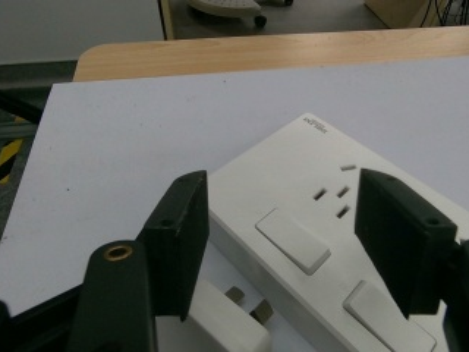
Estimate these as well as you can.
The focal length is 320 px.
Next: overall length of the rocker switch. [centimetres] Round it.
About 3cm
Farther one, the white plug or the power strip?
The power strip
